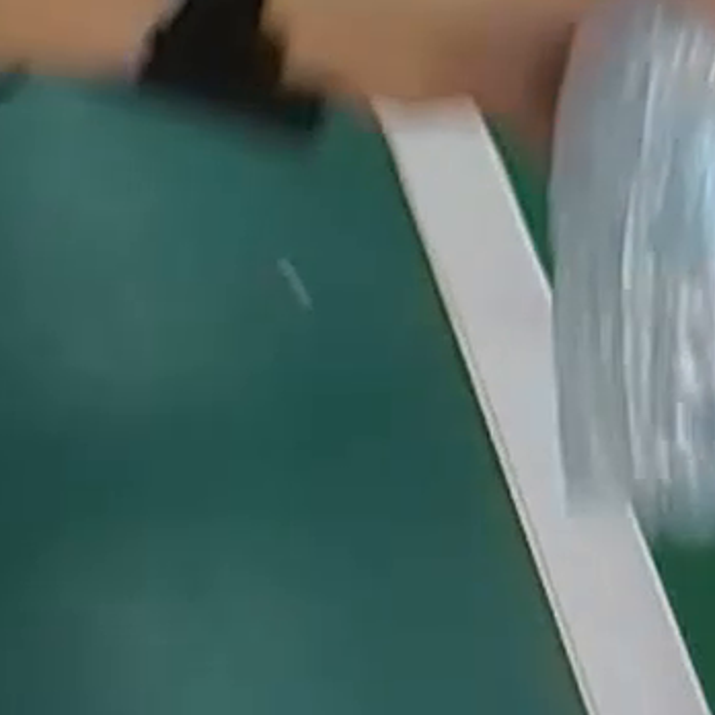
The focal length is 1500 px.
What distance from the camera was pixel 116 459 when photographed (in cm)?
65.5

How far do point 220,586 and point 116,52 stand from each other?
1.064ft

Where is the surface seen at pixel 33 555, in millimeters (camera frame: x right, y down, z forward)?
(-135, 82, 646)

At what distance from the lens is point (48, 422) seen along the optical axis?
2.133 ft

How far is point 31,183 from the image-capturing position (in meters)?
0.62

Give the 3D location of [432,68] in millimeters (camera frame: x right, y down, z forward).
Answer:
(20, -76, 390)

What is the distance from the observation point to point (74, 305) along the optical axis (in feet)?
2.10

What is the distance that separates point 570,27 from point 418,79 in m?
0.04

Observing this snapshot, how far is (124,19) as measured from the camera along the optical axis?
1.214ft

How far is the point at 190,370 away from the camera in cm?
65.2

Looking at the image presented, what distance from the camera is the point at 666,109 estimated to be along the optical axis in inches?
14.46

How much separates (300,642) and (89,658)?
8.7cm

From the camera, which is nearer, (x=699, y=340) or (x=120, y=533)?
(x=699, y=340)

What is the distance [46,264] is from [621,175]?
1.098ft

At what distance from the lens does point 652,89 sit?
0.37 metres

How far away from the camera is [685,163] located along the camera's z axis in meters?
0.36

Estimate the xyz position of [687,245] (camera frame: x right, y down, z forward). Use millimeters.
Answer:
(79, -27, 353)

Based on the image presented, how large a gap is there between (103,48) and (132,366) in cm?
28.3

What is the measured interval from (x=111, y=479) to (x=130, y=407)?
0.03 metres
